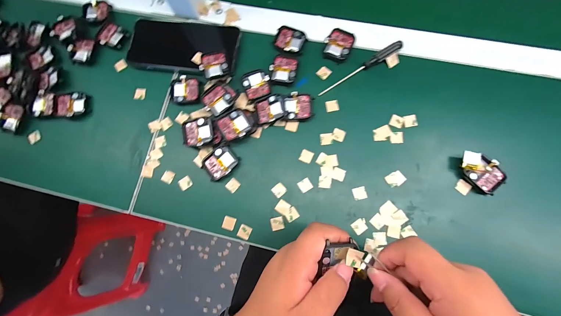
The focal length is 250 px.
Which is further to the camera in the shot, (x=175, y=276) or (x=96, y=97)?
(x=175, y=276)

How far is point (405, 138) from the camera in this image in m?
0.325

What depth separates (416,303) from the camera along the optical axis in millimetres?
186

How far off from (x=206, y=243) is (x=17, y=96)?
0.787 metres

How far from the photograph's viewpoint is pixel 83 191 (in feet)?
1.257

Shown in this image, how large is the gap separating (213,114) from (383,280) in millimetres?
275

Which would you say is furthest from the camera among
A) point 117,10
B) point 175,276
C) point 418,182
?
point 175,276

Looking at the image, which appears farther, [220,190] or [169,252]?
[169,252]

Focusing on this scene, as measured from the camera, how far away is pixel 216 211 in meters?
0.325

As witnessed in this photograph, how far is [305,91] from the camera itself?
0.342 meters

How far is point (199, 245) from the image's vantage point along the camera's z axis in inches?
39.73

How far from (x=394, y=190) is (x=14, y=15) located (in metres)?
0.647

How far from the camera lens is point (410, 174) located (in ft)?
1.032

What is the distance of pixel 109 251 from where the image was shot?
1.034 meters

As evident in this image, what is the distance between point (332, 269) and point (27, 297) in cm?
71.7

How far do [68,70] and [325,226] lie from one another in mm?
443

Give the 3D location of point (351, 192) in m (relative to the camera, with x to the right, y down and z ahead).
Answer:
(0.091, 0.044, 0.317)

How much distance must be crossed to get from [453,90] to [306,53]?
0.683ft

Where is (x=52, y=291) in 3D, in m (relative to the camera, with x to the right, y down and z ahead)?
(-0.584, 0.340, 0.626)

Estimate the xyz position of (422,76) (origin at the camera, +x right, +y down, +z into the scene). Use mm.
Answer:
(196, -112, 337)

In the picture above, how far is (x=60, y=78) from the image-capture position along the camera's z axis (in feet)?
1.227

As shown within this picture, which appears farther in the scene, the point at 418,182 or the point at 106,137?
the point at 106,137

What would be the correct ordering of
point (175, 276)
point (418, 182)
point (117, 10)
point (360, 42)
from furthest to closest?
point (175, 276), point (117, 10), point (360, 42), point (418, 182)
